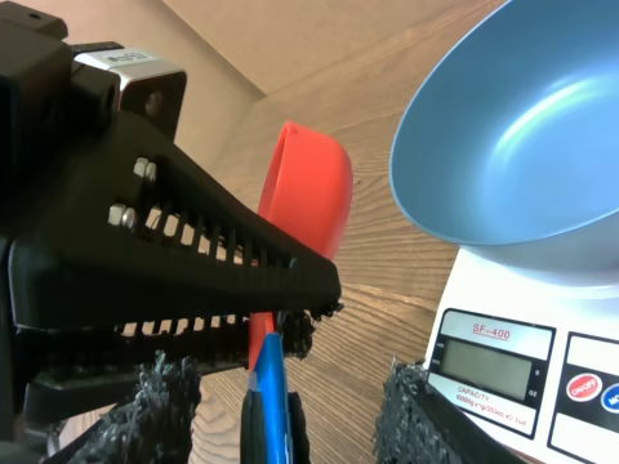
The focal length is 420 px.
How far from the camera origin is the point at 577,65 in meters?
0.249

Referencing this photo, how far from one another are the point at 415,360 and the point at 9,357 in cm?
25.7

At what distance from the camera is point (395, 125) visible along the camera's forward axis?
46.5cm

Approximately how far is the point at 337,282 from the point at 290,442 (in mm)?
47

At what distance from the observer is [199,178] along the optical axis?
0.112 metres

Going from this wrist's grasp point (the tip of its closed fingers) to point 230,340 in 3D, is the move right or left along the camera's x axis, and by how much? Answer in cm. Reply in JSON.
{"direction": "left", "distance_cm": 1.9}

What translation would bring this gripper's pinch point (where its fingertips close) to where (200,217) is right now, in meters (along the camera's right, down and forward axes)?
(-0.025, -0.038, 0.016)

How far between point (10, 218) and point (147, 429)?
0.144 feet

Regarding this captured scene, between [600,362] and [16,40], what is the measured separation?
0.244 meters

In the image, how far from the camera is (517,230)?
244 millimetres

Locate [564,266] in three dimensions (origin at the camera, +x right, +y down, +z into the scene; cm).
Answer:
(11.0, 1.5, 18.4)

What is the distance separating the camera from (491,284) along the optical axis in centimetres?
25.2

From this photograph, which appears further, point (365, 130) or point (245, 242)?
point (365, 130)

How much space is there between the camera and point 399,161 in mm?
253

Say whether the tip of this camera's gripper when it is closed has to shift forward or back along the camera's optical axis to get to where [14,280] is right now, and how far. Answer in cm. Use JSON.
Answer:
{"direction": "back", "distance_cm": 2.4}

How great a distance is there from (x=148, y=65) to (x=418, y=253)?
0.841ft

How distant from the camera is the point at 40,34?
89 mm

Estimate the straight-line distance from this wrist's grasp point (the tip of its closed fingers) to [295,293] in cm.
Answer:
2.2

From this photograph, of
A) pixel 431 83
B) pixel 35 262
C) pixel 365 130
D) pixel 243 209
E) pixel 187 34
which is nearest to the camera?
pixel 35 262

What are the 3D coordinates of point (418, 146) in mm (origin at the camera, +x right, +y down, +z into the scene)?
(68, -54, 264)

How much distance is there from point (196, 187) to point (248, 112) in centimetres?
88.8

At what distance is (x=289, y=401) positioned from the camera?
3.56 inches

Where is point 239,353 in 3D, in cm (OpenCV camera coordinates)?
(-1.9, 3.4, 11.5)

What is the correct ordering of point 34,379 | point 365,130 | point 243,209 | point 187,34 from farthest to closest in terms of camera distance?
point 187,34 > point 365,130 > point 243,209 > point 34,379

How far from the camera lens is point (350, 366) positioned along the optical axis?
33.3 centimetres

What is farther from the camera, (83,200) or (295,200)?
(295,200)

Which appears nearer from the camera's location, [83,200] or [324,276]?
[83,200]
